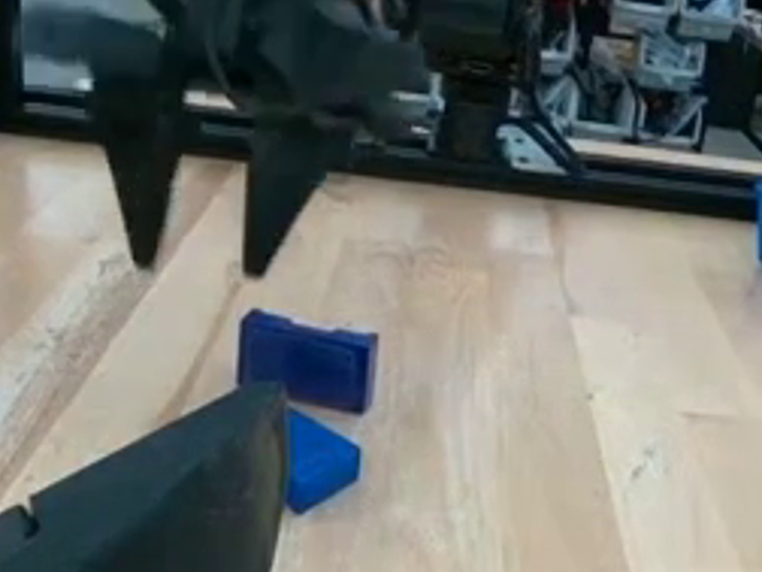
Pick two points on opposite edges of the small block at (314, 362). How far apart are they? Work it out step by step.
Real size ≈ 6.2 cm
Opposite edges: (240, 347), (373, 375)
Size in pixels = √((373 − 240)² + (375 − 347)²) = 136 px
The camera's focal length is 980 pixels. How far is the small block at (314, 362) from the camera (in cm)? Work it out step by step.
Depth = focal length × real size / size in pixels = 980 × 6.2 / 136 = 44.7 cm
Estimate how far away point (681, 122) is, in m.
2.50
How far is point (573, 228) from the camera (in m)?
0.71
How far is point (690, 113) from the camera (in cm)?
249.7
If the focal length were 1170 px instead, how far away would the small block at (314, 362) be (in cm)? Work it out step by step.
Depth = focal length × real size / size in pixels = 1170 × 6.2 / 136 = 53.3 cm
